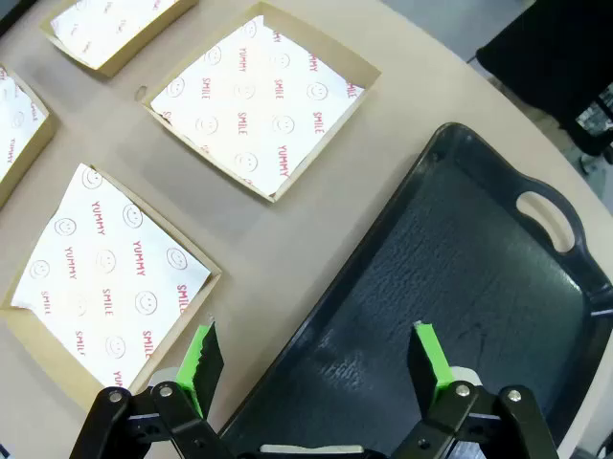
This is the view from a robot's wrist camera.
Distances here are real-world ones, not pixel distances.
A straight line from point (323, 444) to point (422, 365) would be 162 mm long.
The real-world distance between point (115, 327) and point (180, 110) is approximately 181 mm.
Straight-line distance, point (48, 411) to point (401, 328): 304 mm.
